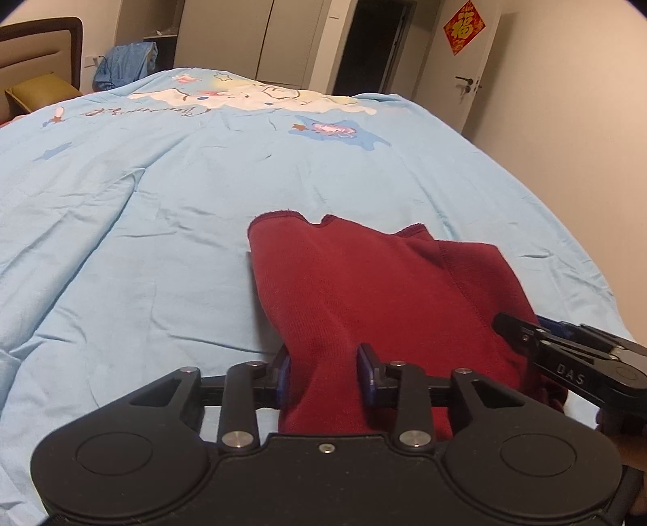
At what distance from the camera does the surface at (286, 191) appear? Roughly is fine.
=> 0.39 m or so.
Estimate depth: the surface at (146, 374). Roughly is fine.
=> Maybe 0.16 m.
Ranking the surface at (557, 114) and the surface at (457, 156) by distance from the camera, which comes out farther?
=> It's the surface at (557, 114).
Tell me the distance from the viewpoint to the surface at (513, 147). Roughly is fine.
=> 1.72 m from the camera.
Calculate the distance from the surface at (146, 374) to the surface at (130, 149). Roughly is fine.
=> approx 0.42 m
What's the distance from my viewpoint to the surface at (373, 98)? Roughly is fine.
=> 1.32 m.
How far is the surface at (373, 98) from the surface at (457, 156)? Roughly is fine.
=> I get 0.84 m.
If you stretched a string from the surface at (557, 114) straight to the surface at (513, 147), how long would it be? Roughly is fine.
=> Close to 0.47 m.
